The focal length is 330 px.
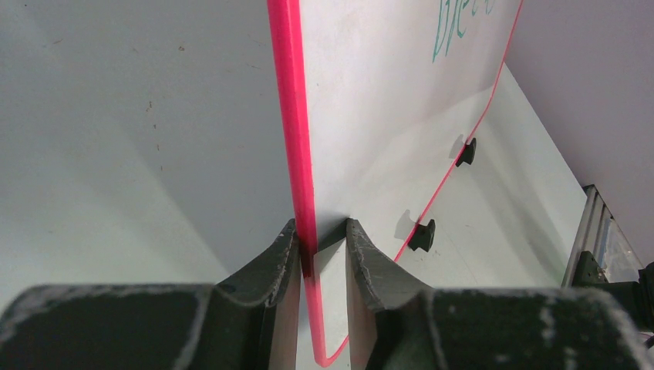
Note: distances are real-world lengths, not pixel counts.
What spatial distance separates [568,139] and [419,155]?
0.609 metres

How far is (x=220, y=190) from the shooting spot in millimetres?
232

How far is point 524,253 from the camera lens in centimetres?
43.1

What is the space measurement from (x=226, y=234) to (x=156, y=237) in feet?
0.140

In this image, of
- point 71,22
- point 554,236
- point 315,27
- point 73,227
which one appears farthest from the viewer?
point 554,236

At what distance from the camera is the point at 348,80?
0.106m

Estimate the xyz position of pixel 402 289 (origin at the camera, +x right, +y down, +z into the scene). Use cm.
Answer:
(1.6, 2.3, 7.4)

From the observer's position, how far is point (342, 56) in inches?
3.88

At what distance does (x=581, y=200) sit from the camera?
0.614 meters

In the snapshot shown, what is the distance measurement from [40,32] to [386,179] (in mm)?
227

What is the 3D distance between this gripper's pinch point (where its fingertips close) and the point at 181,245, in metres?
0.108

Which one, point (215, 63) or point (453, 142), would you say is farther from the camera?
point (453, 142)

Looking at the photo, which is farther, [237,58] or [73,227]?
[237,58]

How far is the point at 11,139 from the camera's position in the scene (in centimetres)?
17.6

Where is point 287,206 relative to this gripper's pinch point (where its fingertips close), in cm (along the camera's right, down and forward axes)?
(-3.1, -0.2, 10.9)

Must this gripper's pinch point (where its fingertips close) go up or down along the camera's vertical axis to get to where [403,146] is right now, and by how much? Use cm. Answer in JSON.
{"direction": "up", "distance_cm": 4.0}

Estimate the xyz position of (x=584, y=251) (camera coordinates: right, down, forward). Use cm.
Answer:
(40.8, 10.6, 52.4)

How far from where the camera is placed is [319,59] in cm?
9.0

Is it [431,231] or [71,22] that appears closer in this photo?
[71,22]

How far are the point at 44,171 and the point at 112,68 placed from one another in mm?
81

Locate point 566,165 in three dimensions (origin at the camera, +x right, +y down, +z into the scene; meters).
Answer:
(0.456, -0.039, 0.632)

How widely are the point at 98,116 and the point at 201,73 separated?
80 mm

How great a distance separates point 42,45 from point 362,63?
210mm

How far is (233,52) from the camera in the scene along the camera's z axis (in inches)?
10.95

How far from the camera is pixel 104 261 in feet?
0.593

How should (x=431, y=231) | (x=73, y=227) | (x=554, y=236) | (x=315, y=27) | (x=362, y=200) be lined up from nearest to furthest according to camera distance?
(x=315, y=27), (x=362, y=200), (x=73, y=227), (x=431, y=231), (x=554, y=236)

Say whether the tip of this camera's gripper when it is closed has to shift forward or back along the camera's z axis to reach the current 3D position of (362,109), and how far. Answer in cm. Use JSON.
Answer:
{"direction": "back", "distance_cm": 2.8}
